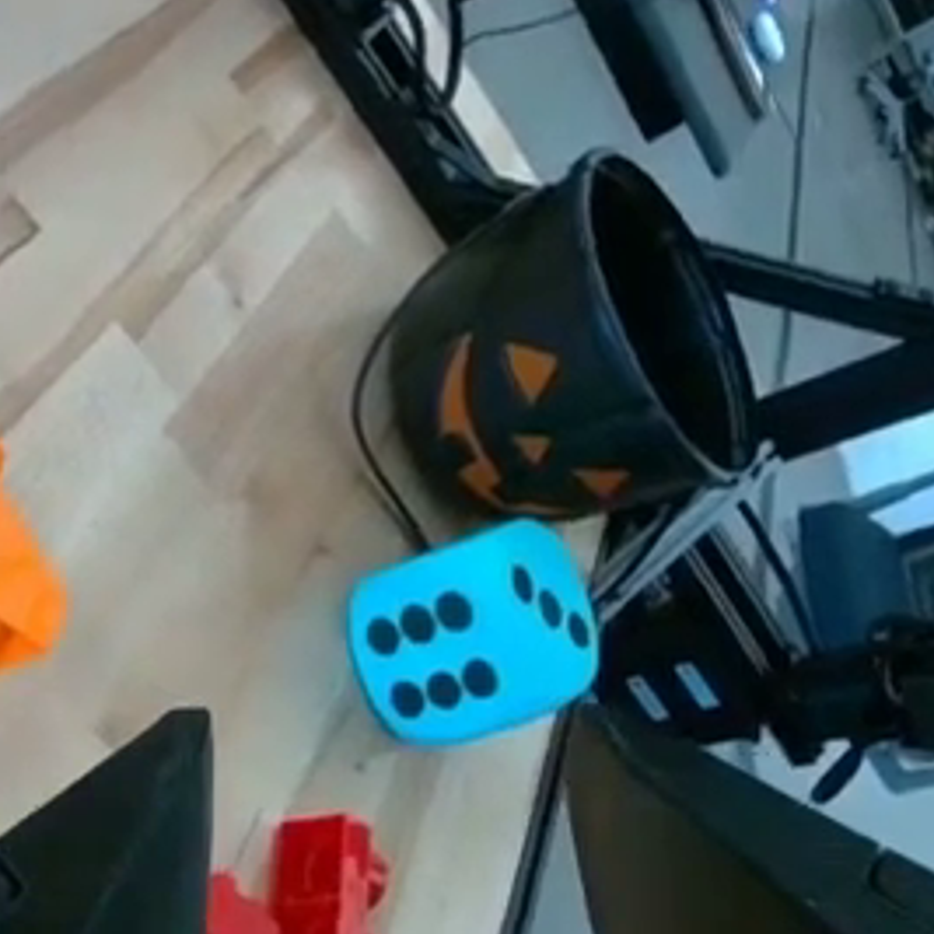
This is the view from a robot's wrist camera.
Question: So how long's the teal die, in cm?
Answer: close to 11.1cm

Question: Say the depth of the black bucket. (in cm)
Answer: Somewhere near 52.3cm.

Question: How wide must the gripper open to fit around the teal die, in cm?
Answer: Probably around 7.9cm.

